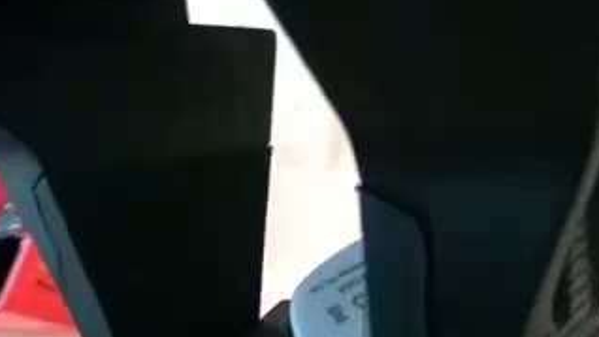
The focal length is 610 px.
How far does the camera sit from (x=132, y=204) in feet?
0.33

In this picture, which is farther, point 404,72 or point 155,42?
point 155,42

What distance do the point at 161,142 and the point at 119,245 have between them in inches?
0.76

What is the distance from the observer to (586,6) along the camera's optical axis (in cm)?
3.9

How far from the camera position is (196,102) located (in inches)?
4.47

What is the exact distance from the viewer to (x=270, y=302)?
0.26m

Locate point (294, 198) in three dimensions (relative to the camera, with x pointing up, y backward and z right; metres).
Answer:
(-0.014, -0.286, -0.002)

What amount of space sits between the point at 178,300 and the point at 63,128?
33 millimetres

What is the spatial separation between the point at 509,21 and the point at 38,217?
7.9 cm

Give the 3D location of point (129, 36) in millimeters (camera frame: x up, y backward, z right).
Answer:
(22, -107, -28)

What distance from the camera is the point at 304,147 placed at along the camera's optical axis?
302 millimetres

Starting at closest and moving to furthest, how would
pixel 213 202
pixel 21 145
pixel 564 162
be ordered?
pixel 564 162
pixel 21 145
pixel 213 202

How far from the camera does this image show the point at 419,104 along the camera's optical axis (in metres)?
0.05

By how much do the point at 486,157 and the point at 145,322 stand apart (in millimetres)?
71

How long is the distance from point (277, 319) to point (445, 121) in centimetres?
5.8

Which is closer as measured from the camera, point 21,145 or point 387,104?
point 387,104

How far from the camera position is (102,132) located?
100 millimetres

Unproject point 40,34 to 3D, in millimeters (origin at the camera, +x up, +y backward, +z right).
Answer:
(20, -97, -39)

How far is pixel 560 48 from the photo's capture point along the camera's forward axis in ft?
0.13

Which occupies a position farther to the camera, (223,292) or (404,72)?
(223,292)

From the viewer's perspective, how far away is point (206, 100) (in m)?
0.12

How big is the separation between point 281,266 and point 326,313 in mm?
188

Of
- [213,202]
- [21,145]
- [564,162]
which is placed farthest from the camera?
[213,202]
